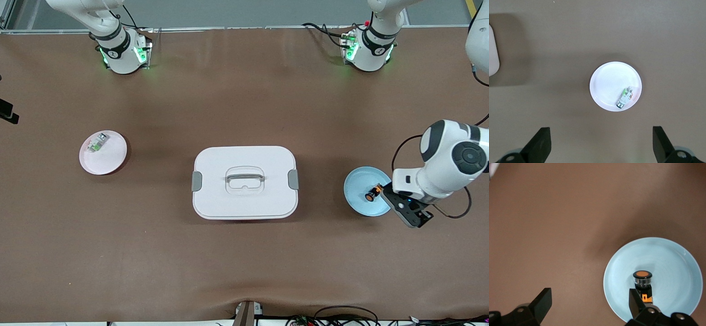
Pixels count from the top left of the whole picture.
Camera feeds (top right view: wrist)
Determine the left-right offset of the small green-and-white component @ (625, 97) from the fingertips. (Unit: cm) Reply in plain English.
The arm's lateral step to align the jaws with the small green-and-white component @ (625, 97) is 6 cm to the right.
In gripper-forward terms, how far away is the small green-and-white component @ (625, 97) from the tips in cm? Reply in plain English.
The along-axis distance from the fingertips to the small green-and-white component @ (625, 97) works out to 43 cm.
